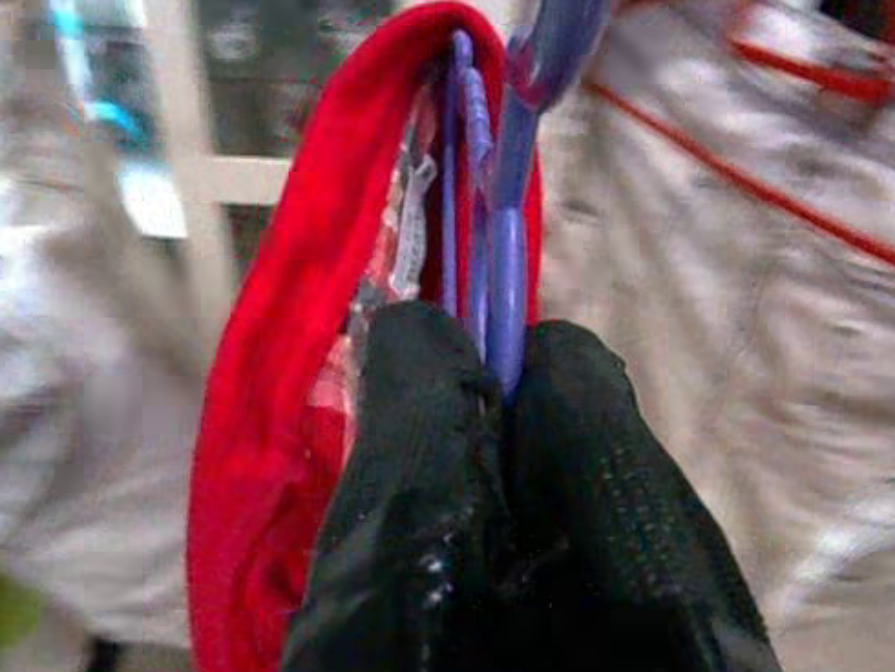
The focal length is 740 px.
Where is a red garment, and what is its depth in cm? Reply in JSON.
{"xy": [271, 453], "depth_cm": 14.1}
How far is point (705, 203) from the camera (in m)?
0.351
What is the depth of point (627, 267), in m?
0.387
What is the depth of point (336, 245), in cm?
16.3
